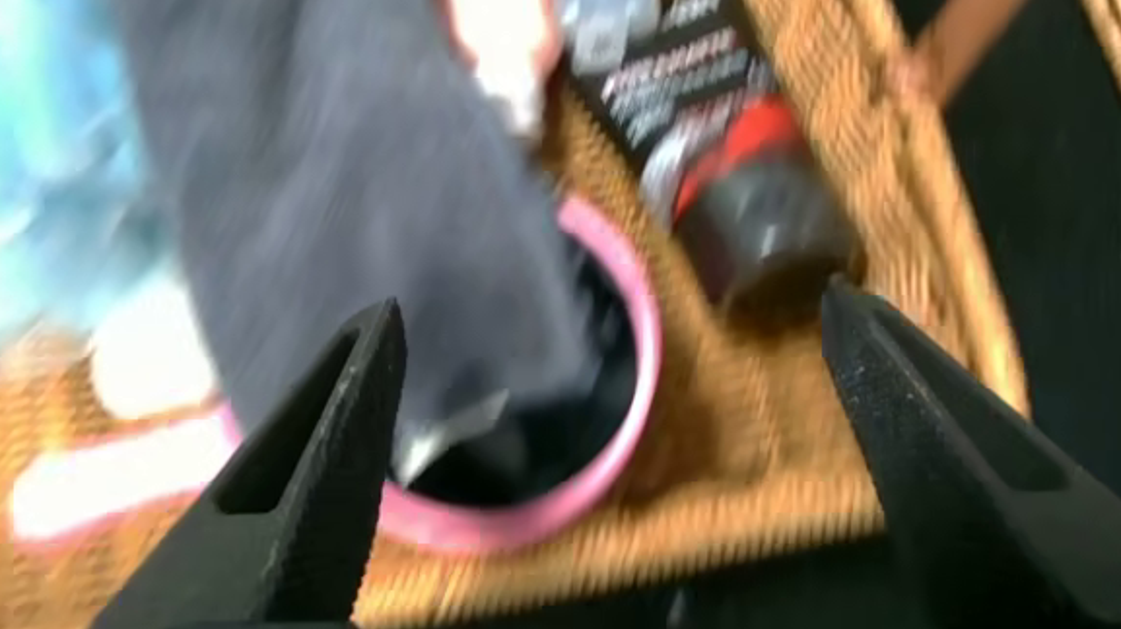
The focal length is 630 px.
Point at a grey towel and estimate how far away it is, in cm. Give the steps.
Pixel: (340, 179)
Edges: (179, 232), (512, 142)
Size in the image = sqrt((512 - 179)**2 + (232 - 142)**2) = 345 px
Actual size ~ 8.2 cm
Distance = focal length * actual size / size in the image = 630 * 8.2 / 345 = 15.0 cm
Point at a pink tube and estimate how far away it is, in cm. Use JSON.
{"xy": [117, 490], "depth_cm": 15.4}
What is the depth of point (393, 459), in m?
0.145
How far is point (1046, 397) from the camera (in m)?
0.203
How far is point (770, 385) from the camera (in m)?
0.206
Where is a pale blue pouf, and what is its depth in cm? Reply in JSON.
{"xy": [20, 160], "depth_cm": 14.2}
